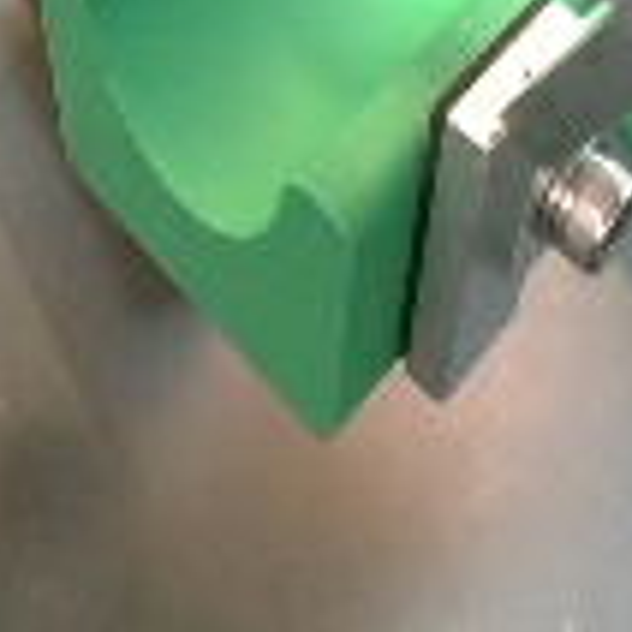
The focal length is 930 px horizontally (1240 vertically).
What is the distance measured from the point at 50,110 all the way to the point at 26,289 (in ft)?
0.191

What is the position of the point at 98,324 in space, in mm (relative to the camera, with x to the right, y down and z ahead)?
(-63, 2, 267)

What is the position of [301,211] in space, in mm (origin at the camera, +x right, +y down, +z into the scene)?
(-2, -10, 118)

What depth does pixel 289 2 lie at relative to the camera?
0.509 feet

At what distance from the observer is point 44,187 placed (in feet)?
0.949

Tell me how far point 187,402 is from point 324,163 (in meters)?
0.148

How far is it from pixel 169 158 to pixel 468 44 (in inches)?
1.81

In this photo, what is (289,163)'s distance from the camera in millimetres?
144

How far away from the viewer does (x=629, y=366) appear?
27.7 cm

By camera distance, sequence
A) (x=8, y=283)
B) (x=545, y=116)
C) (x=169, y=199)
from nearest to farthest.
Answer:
(x=545, y=116), (x=169, y=199), (x=8, y=283)

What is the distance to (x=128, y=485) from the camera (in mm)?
243

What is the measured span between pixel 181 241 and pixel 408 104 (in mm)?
42

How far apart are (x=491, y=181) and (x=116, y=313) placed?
0.572ft

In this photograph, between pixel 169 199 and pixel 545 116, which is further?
pixel 169 199

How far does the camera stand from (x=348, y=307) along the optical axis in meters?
0.121

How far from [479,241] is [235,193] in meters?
0.039

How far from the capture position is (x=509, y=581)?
240 millimetres

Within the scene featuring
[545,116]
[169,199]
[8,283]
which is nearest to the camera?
[545,116]

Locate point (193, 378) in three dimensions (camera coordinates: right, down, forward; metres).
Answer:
(-0.035, 0.013, 0.261)

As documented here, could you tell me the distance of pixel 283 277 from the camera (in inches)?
5.04

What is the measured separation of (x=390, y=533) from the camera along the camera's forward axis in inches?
9.59

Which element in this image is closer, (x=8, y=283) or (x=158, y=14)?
(x=158, y=14)
